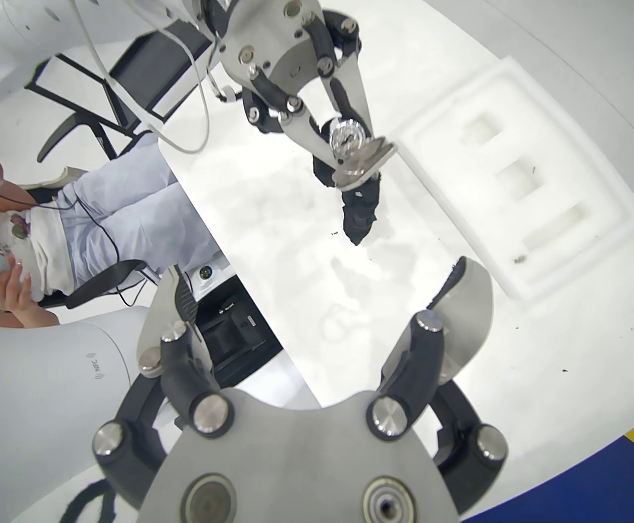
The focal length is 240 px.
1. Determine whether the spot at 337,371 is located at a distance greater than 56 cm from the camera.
no
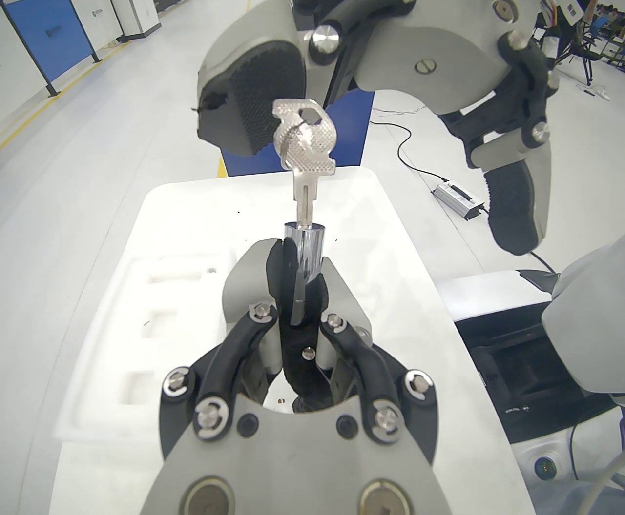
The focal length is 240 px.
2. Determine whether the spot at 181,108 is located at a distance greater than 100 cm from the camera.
yes
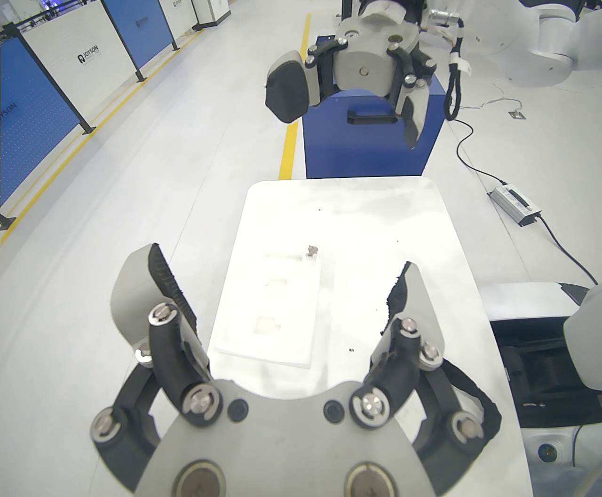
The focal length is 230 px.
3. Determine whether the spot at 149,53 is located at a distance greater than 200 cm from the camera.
yes
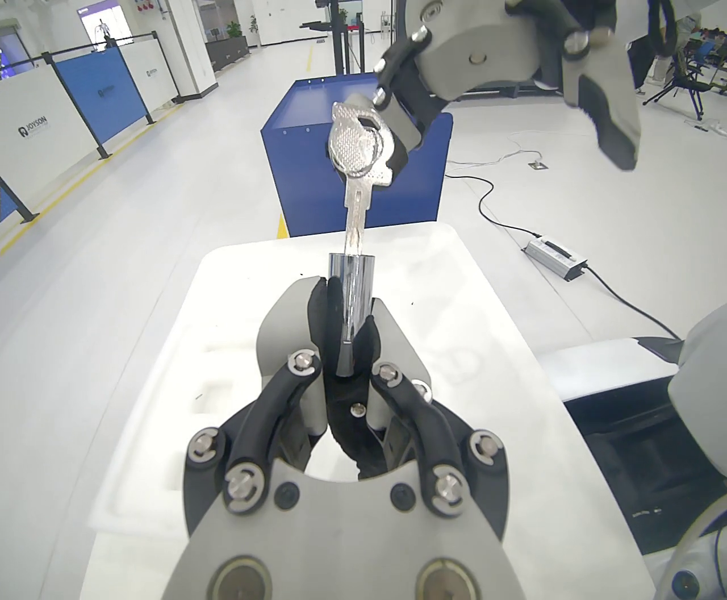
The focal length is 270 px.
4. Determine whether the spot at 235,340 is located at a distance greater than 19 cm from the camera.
yes
